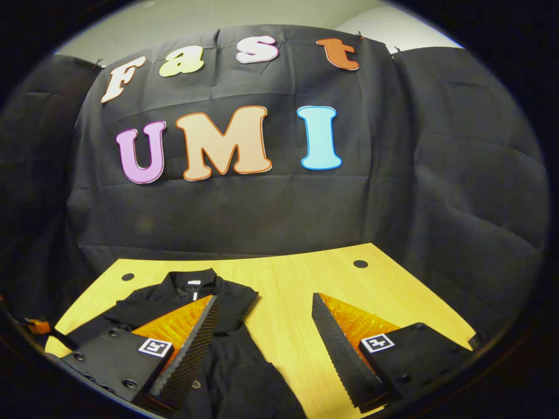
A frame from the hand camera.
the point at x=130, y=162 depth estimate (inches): 27.1
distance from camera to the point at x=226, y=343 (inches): 11.2
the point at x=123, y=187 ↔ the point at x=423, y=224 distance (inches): 56.4
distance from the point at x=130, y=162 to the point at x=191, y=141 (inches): 12.8
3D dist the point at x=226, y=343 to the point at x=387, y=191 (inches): 33.3
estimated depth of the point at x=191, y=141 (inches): 27.5
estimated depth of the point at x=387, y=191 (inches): 30.7
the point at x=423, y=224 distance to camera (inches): 30.8
